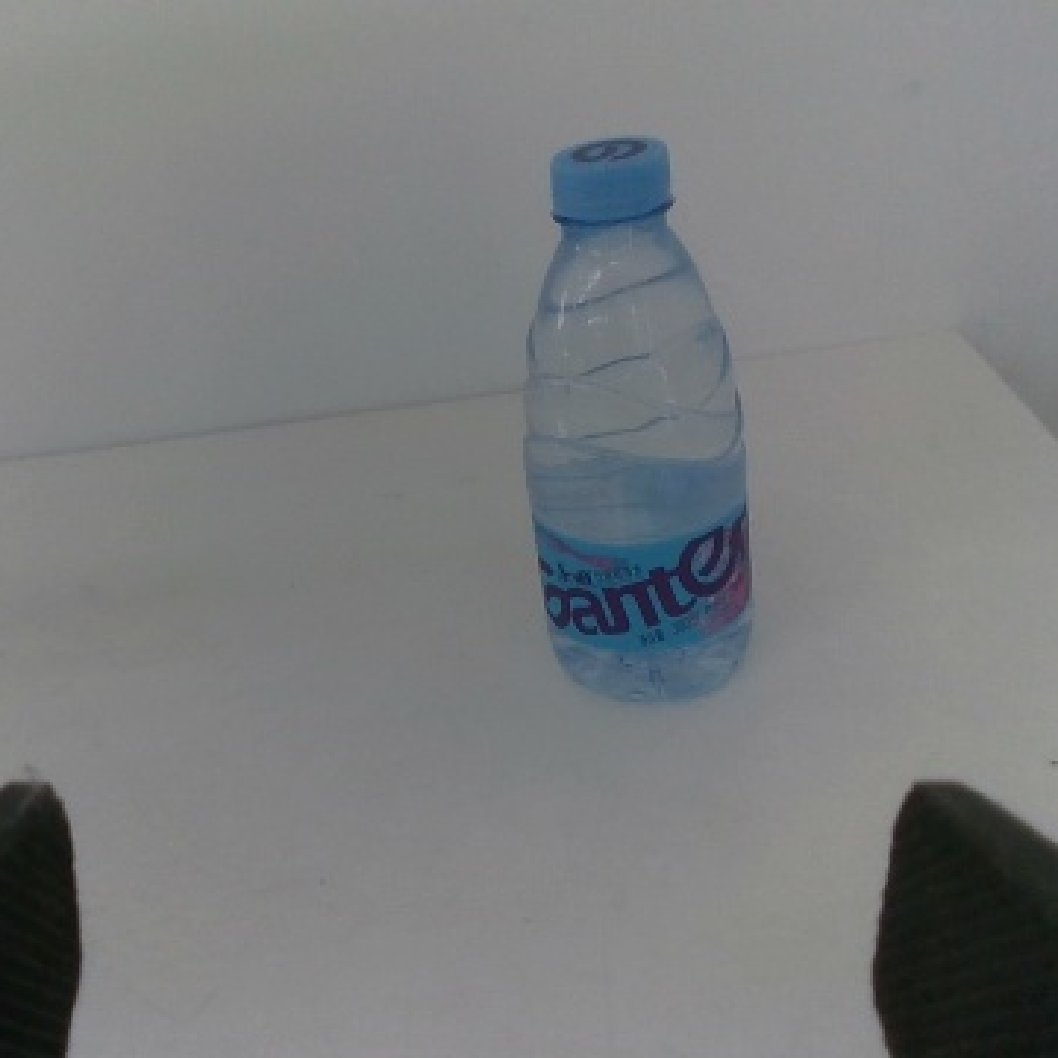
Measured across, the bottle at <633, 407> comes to 60 mm.
